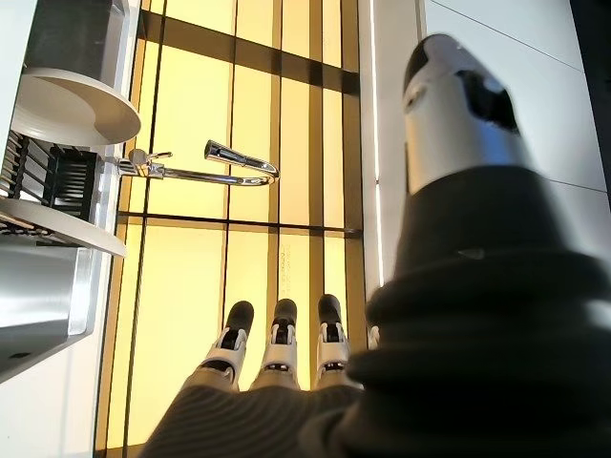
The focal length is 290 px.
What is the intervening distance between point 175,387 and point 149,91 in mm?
848

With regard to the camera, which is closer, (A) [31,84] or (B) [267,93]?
(A) [31,84]

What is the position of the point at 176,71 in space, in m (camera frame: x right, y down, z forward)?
(-0.402, -0.515, 0.921)

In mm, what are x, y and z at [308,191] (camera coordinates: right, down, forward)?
(17, -151, 1019)

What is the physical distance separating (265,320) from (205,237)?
30.8 cm

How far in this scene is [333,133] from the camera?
109.8 centimetres

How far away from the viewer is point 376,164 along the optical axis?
0.951 meters

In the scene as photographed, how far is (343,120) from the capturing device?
1.122 m

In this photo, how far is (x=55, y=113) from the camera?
1.435 feet

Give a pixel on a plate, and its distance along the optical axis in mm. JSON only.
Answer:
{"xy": [74, 107], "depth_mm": 437}

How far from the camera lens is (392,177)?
0.890m

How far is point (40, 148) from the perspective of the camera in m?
0.552

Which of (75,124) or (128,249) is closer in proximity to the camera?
(75,124)

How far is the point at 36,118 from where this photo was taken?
17.15 inches

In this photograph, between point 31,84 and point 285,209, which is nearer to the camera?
point 31,84

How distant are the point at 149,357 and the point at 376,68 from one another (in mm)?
1106

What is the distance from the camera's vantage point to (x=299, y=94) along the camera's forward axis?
1072 millimetres

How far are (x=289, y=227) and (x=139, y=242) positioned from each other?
17.11 inches
